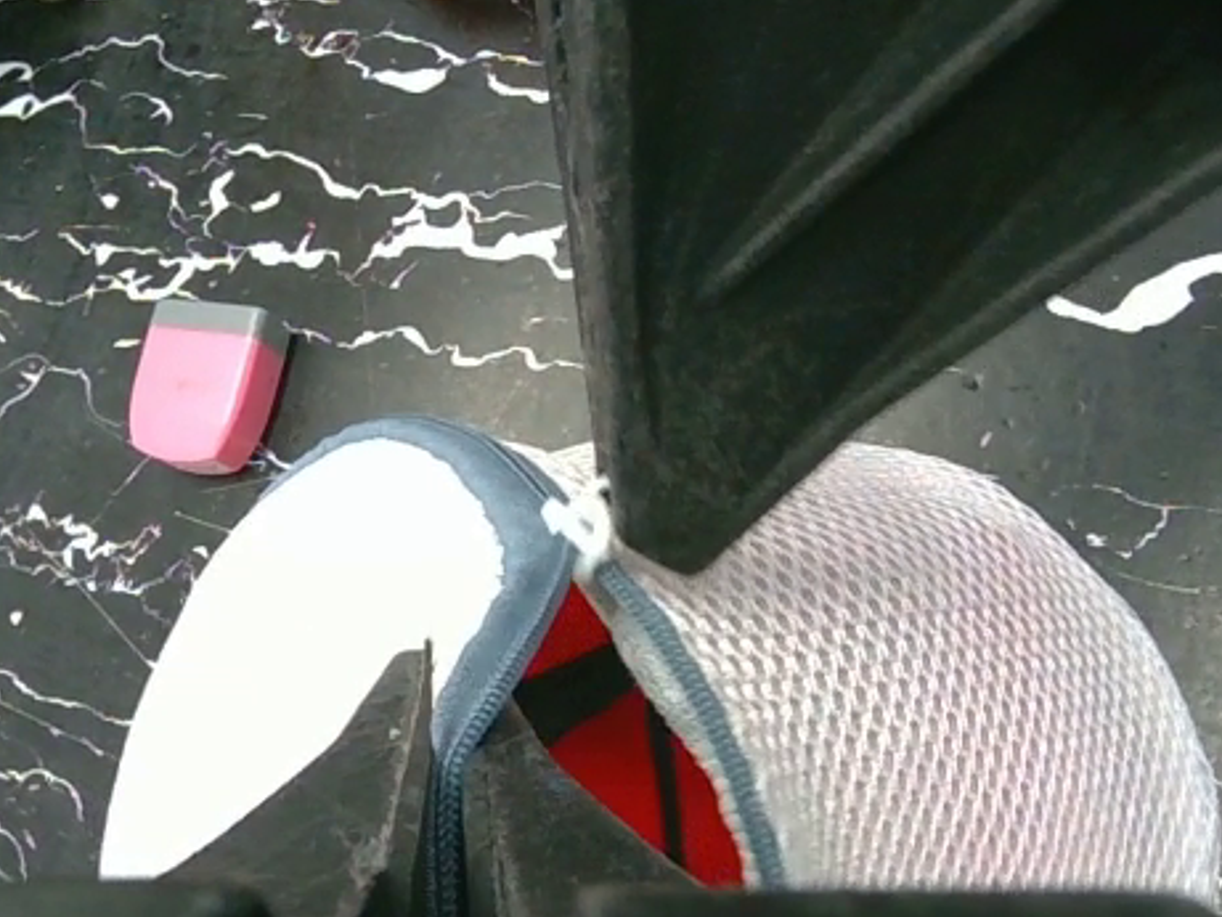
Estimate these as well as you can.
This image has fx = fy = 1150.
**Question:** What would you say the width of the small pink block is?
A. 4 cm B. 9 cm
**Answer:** A. 4 cm

